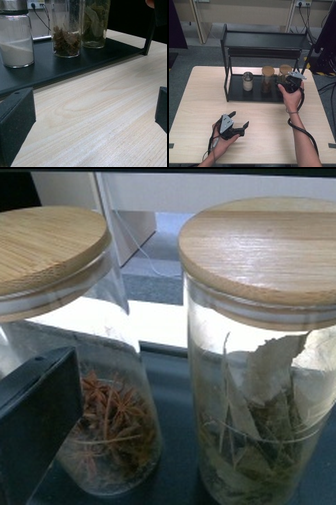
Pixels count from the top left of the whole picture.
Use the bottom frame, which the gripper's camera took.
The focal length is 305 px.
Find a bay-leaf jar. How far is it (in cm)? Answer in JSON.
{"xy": [277, 379], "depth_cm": 10.1}
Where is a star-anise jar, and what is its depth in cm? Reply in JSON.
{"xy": [107, 427], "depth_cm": 14.8}
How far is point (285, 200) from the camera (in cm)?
11.8
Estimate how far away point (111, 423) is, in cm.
14.8
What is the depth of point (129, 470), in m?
0.180
